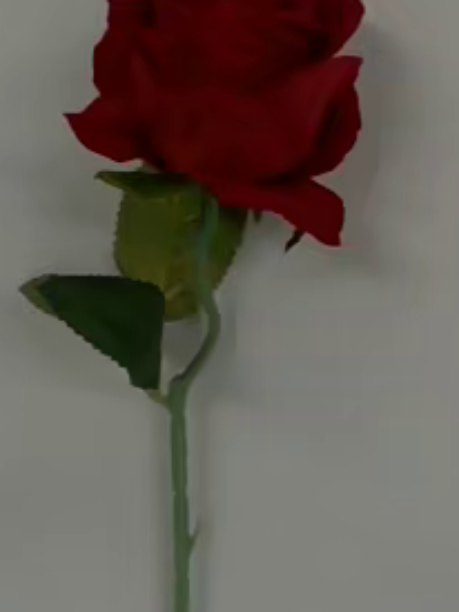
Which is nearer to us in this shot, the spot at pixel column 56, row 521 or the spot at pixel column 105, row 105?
The spot at pixel column 105, row 105.
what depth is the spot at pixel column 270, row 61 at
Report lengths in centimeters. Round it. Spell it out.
Twenty-three centimetres.
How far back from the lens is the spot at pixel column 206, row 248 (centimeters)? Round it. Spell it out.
Thirty centimetres.
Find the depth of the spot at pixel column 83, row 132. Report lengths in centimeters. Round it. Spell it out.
Twenty-five centimetres.
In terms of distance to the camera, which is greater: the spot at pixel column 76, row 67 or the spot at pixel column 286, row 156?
The spot at pixel column 76, row 67.
